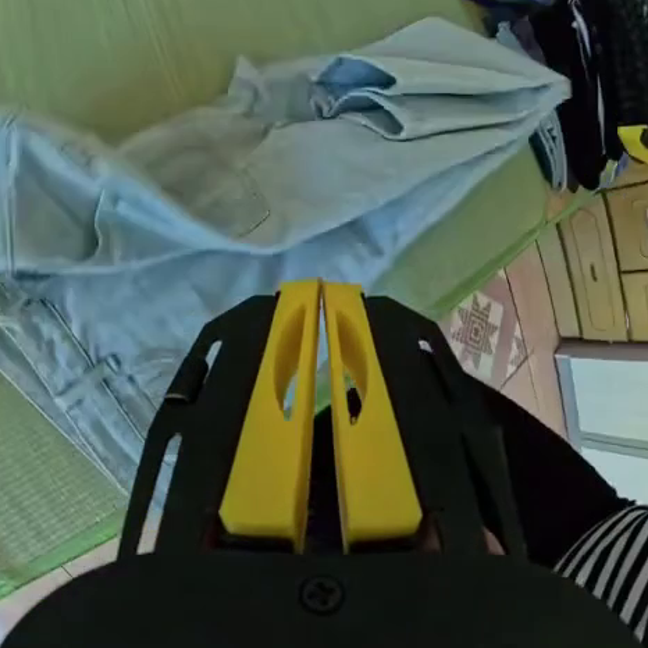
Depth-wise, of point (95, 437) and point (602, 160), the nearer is point (95, 437).
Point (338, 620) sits 4.6 cm from the camera.
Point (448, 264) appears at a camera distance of 54.2 cm.
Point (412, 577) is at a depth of 5.1 cm.
